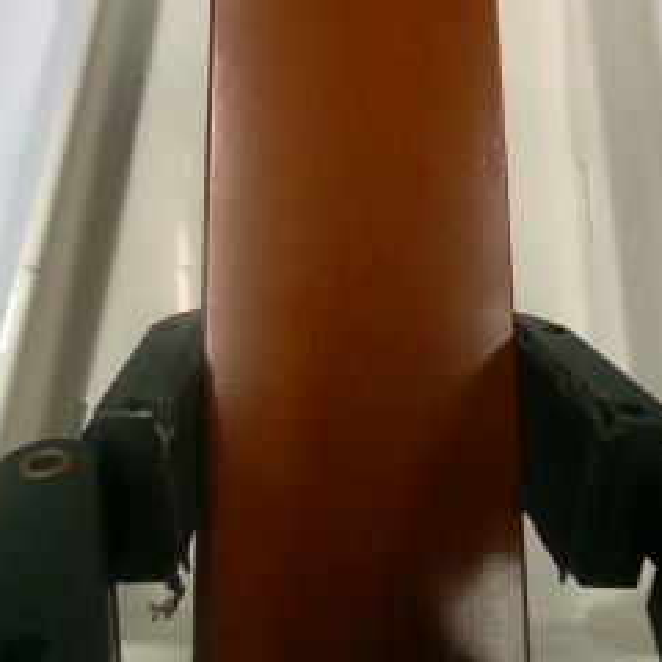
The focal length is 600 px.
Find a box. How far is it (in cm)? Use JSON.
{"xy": [351, 277], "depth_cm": 8.1}
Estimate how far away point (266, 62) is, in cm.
8.5
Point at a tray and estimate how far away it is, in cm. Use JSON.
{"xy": [613, 208], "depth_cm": 22.7}
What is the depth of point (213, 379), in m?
0.080
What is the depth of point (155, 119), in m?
0.204
